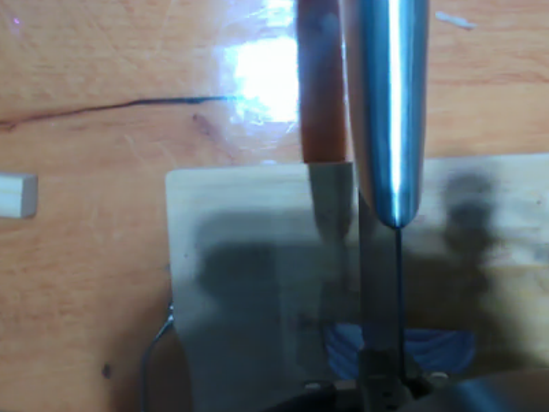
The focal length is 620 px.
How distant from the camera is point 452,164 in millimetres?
297

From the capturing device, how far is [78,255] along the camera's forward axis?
1.021 ft

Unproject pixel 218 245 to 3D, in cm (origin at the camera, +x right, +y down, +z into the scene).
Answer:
(-2.7, 1.9, 29.6)

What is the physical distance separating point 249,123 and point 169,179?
49 mm

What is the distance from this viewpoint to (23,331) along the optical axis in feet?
1.03

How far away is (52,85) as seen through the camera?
30.3 cm

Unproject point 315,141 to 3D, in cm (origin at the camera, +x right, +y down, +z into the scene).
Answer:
(2.0, -3.2, 30.9)

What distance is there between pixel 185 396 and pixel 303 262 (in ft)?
0.31

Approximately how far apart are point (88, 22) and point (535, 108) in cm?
22.3

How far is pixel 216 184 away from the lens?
29.6cm

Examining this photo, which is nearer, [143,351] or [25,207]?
[25,207]

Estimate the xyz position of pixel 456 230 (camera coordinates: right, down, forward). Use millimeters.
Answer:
(88, 12, 299)

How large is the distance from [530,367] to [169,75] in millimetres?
229

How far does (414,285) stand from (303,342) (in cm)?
6.1

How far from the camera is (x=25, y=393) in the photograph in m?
0.32

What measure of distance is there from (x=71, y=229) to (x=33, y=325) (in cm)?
5.3

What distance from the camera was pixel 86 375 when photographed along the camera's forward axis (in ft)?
1.04

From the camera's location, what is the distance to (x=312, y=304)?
0.983ft

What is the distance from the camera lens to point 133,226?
0.31 metres
